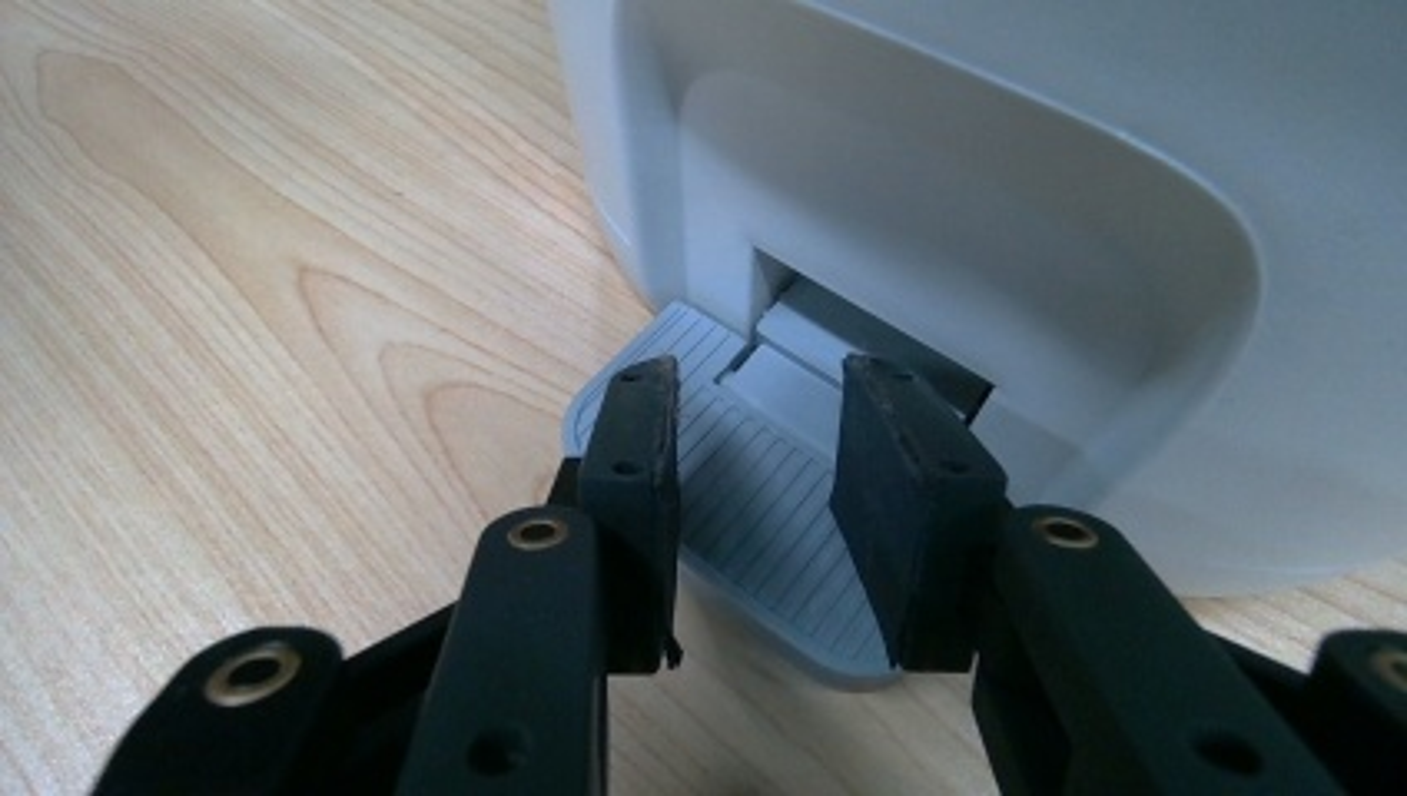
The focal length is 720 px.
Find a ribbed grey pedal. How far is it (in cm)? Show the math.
Position in the image: (764, 545)
Edge pixels: (700, 572), (814, 452)
Span in pixels = sqrt((814 - 700)^2 + (572 - 452)^2) = 166 px
Physical span: about 2.3 cm
Distance from the camera = focal length * physical span / span in pixels = 720 * 2.3 / 166 = 10.0 cm
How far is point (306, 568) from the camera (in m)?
0.117
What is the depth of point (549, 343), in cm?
14.1
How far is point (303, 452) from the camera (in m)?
0.128
